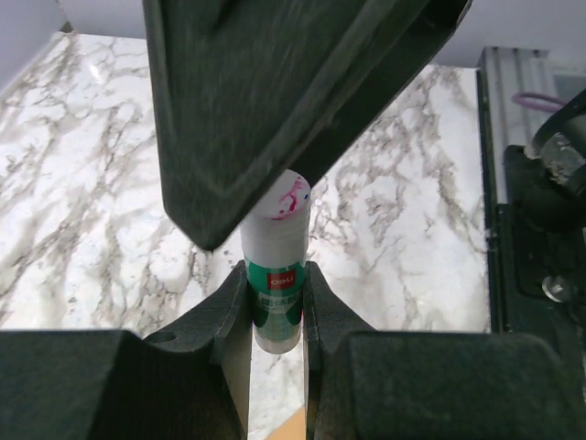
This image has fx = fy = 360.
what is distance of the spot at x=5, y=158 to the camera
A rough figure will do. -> 49 centimetres
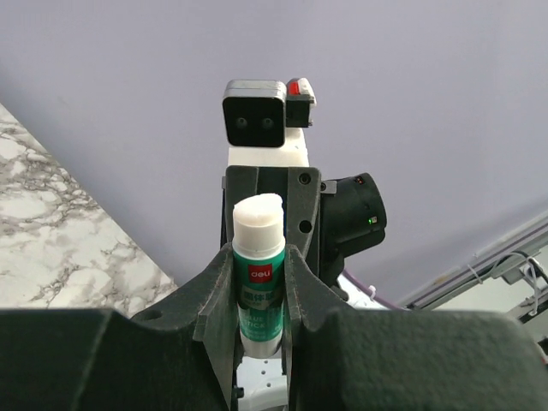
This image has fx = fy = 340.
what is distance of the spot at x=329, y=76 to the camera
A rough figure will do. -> 60 centimetres
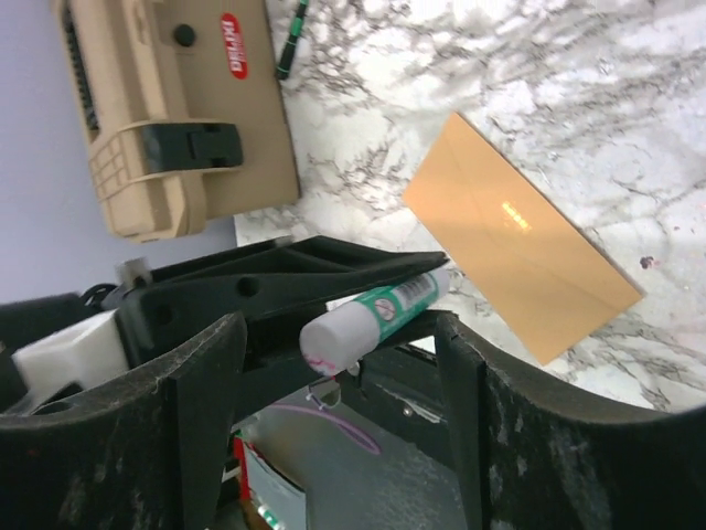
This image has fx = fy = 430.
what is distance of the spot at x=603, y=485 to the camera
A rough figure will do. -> 5 centimetres
